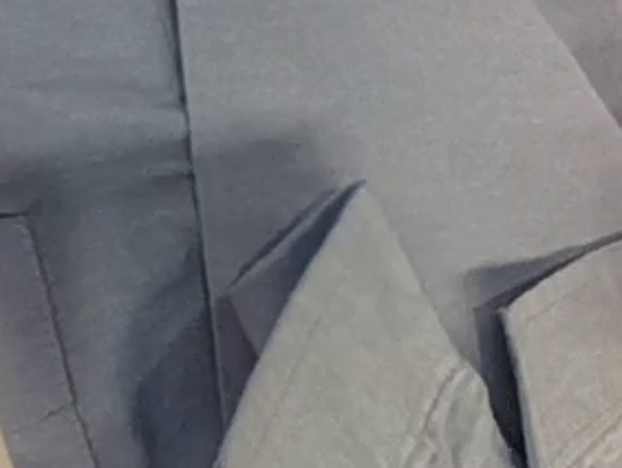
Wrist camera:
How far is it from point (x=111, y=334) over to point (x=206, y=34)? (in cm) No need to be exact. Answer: 7 centimeters
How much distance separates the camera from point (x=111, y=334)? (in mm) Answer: 167 millimeters
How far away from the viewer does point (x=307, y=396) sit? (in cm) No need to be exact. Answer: 18 centimeters
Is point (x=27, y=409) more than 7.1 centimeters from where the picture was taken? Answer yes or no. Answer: yes
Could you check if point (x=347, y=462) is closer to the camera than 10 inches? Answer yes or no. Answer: yes
